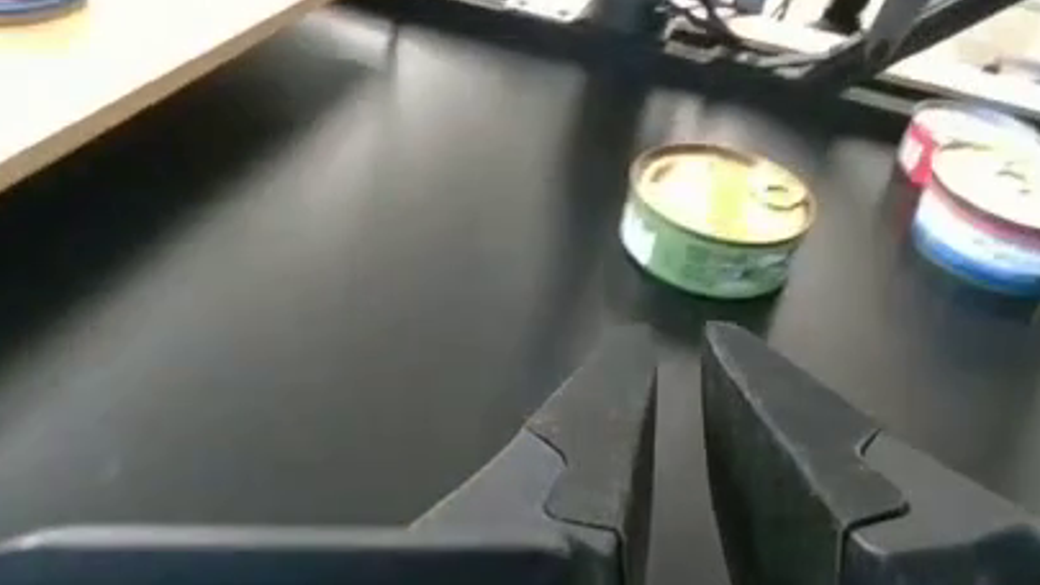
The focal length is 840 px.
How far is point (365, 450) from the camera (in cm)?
27.0
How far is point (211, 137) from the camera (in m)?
0.411
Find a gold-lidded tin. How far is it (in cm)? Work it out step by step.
Location: (720, 209)
Opposite edges: (627, 204), (801, 238)
Size in the image = sqrt((801 - 627)^2 + (238 - 204)^2) = 177 px
Actual size ≈ 7.9 cm
Distance from the camera = focal length * actual size / size in the image = 840 * 7.9 / 177 = 37.5 cm
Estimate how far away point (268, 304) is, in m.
0.319
